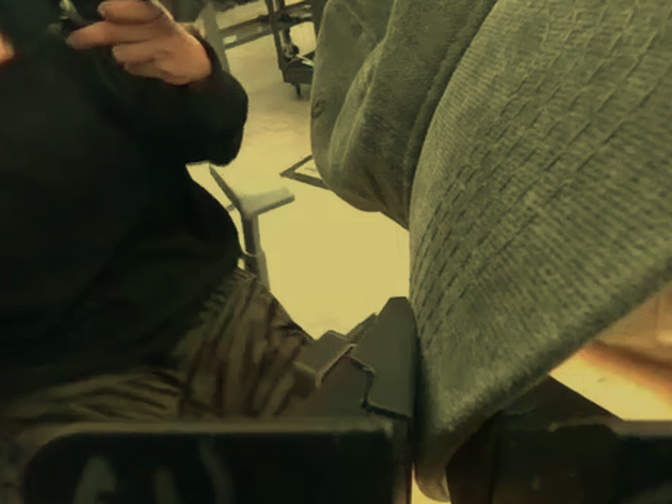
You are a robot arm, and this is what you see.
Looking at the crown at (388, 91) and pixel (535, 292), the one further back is the crown at (388, 91).
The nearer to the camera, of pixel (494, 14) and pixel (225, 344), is pixel (494, 14).
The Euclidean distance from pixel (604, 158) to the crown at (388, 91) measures 0.07 meters.
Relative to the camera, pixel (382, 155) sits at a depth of 0.12 meters.
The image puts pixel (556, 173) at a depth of 0.07 meters.
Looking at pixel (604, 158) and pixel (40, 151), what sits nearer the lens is pixel (604, 158).
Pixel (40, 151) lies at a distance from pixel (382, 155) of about 0.57 meters.
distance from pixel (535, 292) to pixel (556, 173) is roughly 0.02 meters
